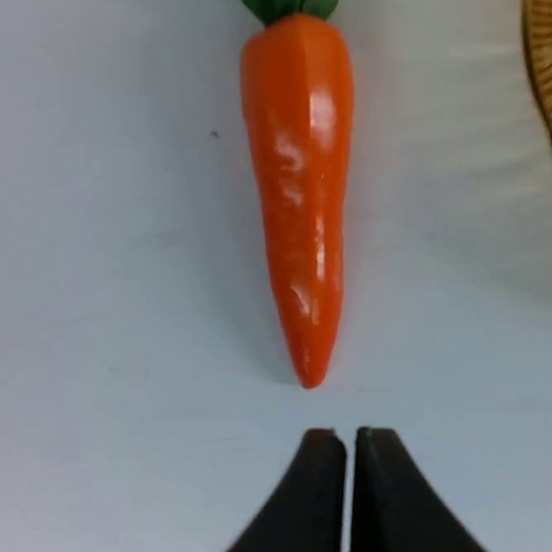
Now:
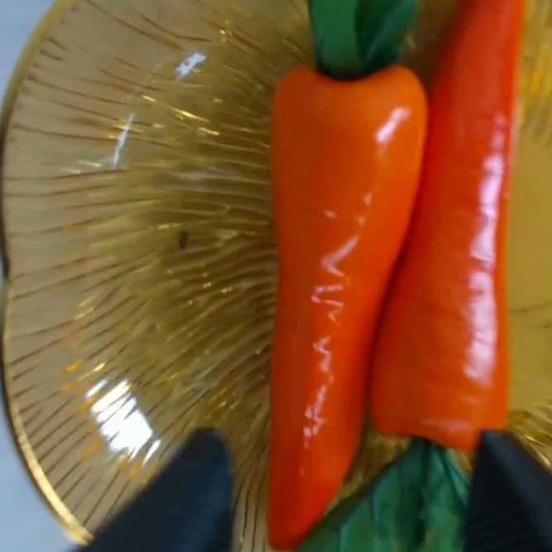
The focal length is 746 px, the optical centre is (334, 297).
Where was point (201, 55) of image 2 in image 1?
out of view
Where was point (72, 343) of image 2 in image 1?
out of view
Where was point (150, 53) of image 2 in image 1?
out of view
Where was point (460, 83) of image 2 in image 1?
out of view
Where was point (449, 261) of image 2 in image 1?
out of view
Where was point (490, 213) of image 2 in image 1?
out of view
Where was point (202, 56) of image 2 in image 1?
out of view
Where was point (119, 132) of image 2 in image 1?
out of view
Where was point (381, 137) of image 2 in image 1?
out of view
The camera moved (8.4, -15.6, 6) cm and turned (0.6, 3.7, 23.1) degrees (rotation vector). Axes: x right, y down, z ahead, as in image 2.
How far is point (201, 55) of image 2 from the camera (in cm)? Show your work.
Same point in image 1: out of view, so can't triangulate
Estimated depth ≈ 19.2 cm
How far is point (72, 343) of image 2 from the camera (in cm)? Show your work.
Same point in image 1: out of view, so can't triangulate
Estimated depth ≈ 20.0 cm
